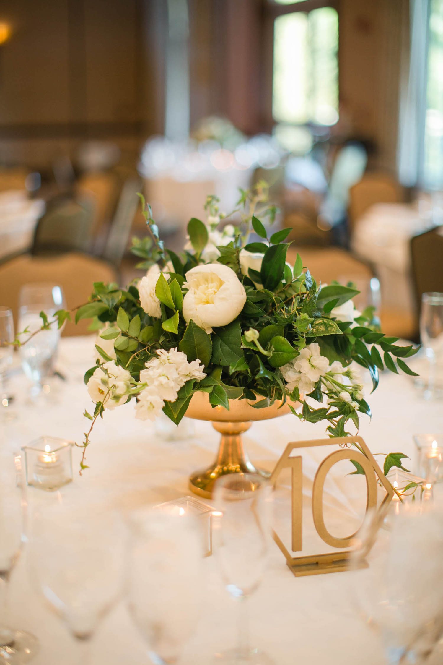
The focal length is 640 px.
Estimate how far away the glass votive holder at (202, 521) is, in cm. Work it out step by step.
Opposite edges: (160, 504), (210, 555)
True size ~ 9.7 cm
Size in pixels = sqrt((210 - 160)**2 + (555 - 504)**2) = 71 px
Distance = focal length * true size / size in pixels = 640 * 9.7 / 71 = 87.4 cm
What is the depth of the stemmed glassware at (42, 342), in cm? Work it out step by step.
Opposite edges: (43, 283), (35, 397)
True size ~ 25.7 cm
Size in pixels = sqrt((43 - 35)**2 + (397 - 283)**2) = 114 px
Distance = focal length * true size / size in pixels = 640 * 25.7 / 114 = 144.3 cm
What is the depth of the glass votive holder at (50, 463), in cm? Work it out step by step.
Opposite edges: (47, 436), (47, 490)
True size ~ 9.0 cm
Size in pixels = 490 - 436 = 54 px
Distance = focal length * true size / size in pixels = 640 * 9.0 / 54 = 106.7 cm
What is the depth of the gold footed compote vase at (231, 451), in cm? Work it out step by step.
Opposite edges: (206, 393), (206, 498)
True size ~ 17.2 cm
Size in pixels = 498 - 393 = 105 px
Distance = focal length * true size / size in pixels = 640 * 17.2 / 105 = 104.8 cm
